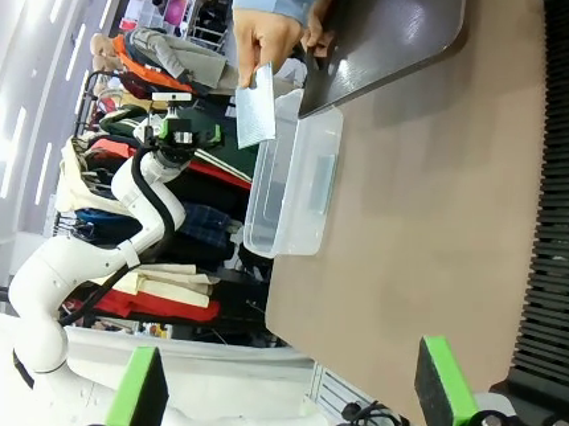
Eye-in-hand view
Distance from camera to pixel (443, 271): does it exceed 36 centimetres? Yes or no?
yes

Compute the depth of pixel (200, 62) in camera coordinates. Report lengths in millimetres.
3227

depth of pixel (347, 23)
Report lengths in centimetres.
71.0

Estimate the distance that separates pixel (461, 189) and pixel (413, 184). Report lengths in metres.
0.105

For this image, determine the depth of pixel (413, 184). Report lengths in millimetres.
671

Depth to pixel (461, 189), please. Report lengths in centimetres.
57.3

